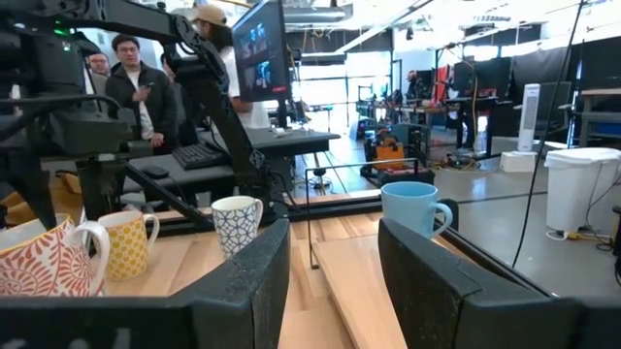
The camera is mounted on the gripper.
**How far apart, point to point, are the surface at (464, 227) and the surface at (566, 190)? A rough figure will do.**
roughly 0.8m

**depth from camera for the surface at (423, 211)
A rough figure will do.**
roughly 0.5m

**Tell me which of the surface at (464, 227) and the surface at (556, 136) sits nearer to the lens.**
the surface at (464, 227)

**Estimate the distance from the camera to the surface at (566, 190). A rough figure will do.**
roughly 2.3m

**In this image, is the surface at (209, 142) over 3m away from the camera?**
nope

